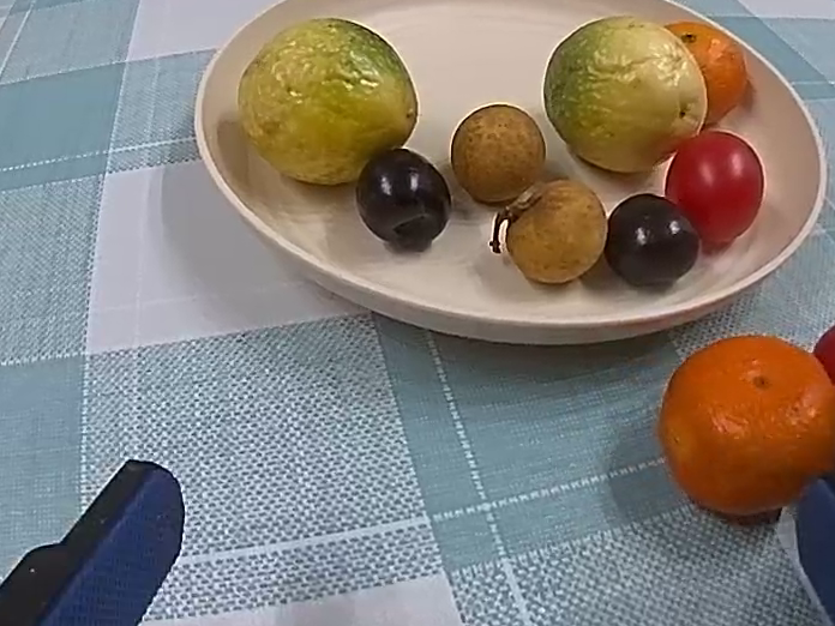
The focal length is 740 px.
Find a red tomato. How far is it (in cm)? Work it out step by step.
Position in the image: (712, 182)
Edge pixels: (685, 143), (750, 224)
Size in pixels = sqrt((750 - 685)**2 + (224 - 143)**2) = 104 px
Real size ~ 3.4 cm
Depth = focal length * real size / size in pixels = 740 * 3.4 / 104 = 24.2 cm
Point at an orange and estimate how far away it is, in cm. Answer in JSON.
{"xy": [751, 415], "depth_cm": 16.0}
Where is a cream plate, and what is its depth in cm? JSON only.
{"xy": [472, 25], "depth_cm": 32.2}
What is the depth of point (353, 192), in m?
0.250
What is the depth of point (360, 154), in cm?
22.9
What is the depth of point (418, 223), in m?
0.223
